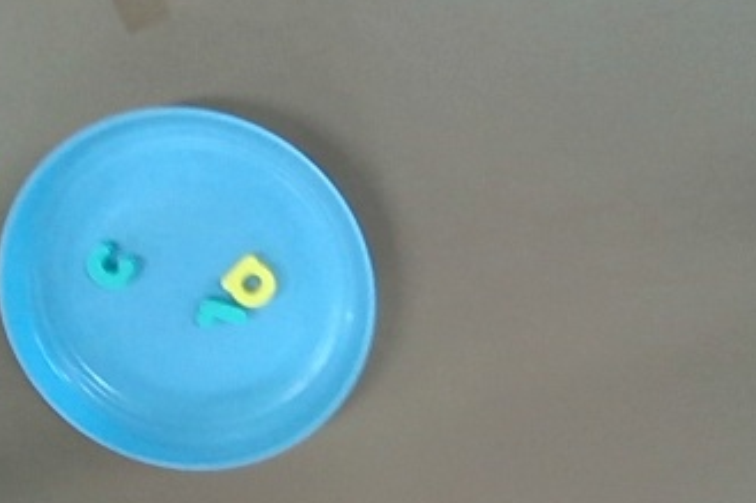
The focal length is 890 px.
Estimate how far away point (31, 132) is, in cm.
45.6
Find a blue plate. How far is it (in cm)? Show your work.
Position in the image: (65, 384)
Endpoints: (186, 109), (186, 469)
Span in the image = 469 − 109 = 360 px
Real span ≈ 19.7 cm
Depth = focal length × real span / span in the image = 890 × 19.7 / 360 = 48.7 cm
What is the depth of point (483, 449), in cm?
52.9
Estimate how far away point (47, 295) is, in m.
0.480
